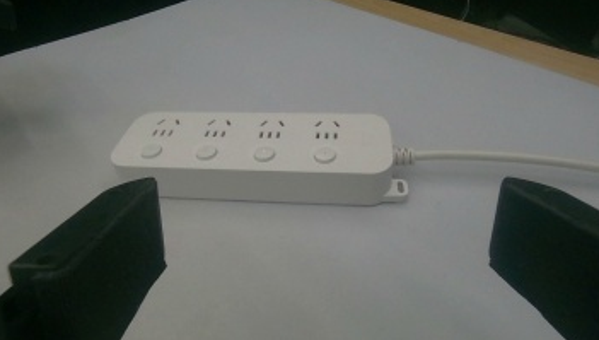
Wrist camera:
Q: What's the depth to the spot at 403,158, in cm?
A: 26.6cm
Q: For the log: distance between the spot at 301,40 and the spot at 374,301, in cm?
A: 34.9cm
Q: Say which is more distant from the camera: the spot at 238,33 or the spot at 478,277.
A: the spot at 238,33
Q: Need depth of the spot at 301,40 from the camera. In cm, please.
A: 46.4cm
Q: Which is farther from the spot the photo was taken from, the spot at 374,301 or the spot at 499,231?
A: the spot at 374,301
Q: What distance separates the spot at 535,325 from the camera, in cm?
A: 19.7cm
